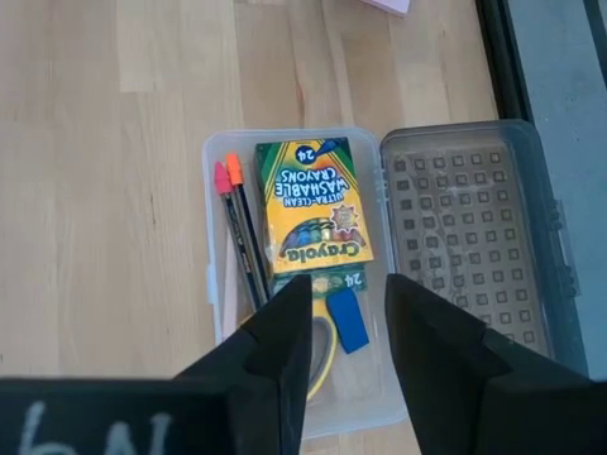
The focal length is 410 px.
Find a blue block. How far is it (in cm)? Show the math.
Location: (347, 320)
Opposite edges: (337, 291), (359, 348)
Size in the image = sqrt((359 - 337)**2 + (348 - 291)**2) = 61 px
Real size ~ 4.8 cm
Distance from the camera = focal length * real size / size in the image = 410 * 4.8 / 61 = 32.3 cm
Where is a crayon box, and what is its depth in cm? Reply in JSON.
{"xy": [312, 207], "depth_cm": 29.4}
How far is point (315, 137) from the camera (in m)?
0.313
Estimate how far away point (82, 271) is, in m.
0.289
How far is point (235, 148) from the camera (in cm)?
31.0
